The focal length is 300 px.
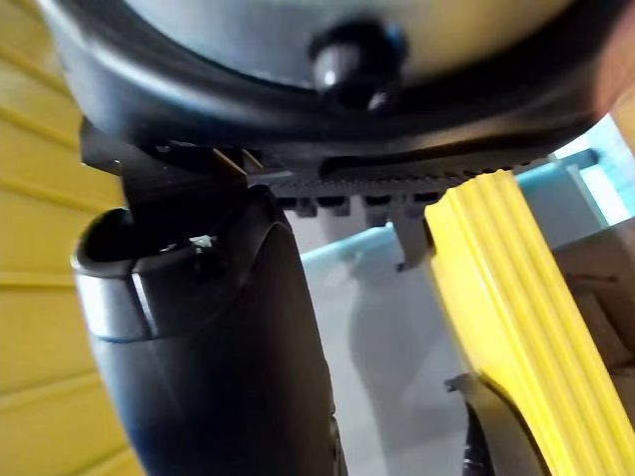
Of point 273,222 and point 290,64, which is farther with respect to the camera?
point 273,222

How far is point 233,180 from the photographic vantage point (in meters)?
0.079

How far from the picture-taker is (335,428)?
0.320 ft

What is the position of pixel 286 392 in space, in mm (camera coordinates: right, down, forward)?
(-7, 37, 72)

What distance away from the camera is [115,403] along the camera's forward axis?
0.062 meters

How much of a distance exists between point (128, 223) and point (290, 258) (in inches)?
1.53

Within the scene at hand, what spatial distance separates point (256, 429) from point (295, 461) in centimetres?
1.8

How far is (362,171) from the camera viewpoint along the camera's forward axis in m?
0.075

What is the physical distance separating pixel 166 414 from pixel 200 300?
0.028 m

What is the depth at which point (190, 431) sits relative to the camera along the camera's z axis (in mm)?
64

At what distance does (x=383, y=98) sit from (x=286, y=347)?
2.33 inches

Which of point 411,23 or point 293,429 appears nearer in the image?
point 411,23

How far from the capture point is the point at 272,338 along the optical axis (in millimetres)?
70

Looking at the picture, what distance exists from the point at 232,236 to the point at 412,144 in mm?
41

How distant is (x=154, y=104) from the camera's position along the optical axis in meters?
0.058

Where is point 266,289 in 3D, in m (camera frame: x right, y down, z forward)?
(-0.011, 0.012, 0.068)

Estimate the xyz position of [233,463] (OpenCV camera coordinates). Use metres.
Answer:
(-0.019, 0.050, 0.067)

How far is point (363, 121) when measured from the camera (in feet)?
0.183

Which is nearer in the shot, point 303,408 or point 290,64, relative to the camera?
point 290,64

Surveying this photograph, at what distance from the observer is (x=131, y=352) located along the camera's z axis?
0.058 m

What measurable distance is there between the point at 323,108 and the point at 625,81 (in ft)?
0.195
